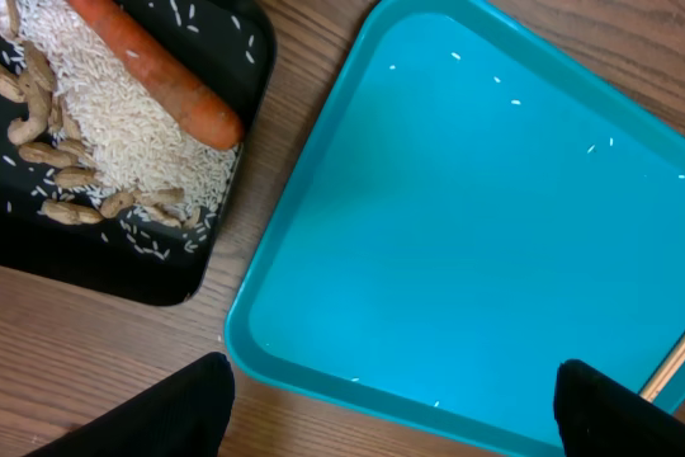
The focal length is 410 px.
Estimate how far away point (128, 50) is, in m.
0.21
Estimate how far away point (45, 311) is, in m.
0.28
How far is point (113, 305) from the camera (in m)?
0.29
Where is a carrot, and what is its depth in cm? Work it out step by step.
Location: (209, 121)
Edges: (141, 82), (169, 55)
Apparent size = √((169 - 141)² + (82 - 55)²) = 39 px
Physical size ≈ 2.1 cm
Distance = focal length · physical size / apparent size = 410 · 2.1 / 39 = 22.1 cm
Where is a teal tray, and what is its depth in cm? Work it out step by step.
Location: (511, 234)
Edges: (441, 433), (608, 86)
Apparent size = √((608 - 441)² + (433 - 86)²) = 385 px
Physical size ≈ 31.0 cm
Distance = focal length · physical size / apparent size = 410 · 31.0 / 385 = 33.0 cm
